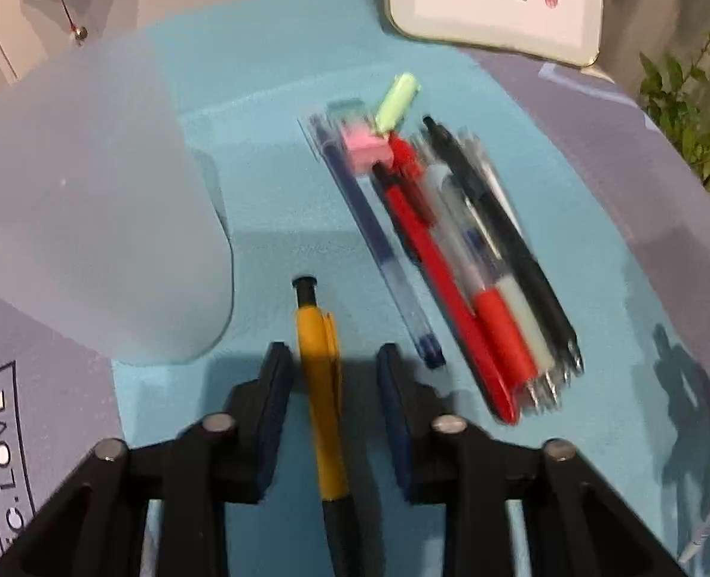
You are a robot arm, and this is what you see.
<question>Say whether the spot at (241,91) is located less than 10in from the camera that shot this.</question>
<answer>Yes.</answer>
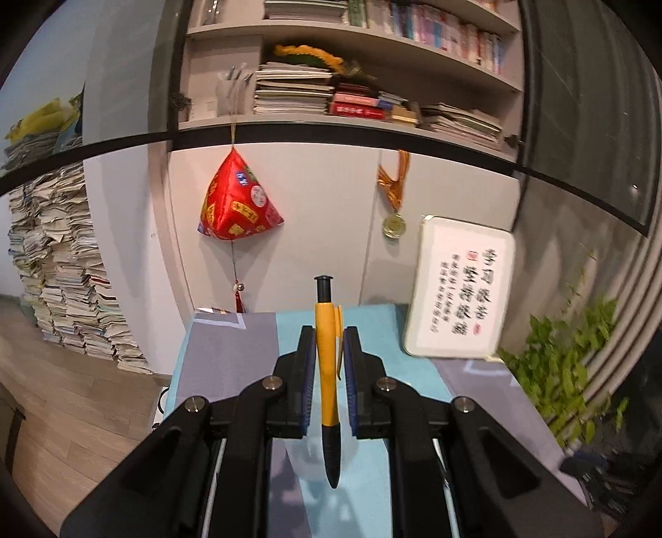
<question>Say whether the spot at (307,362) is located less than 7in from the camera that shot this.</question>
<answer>Yes.</answer>
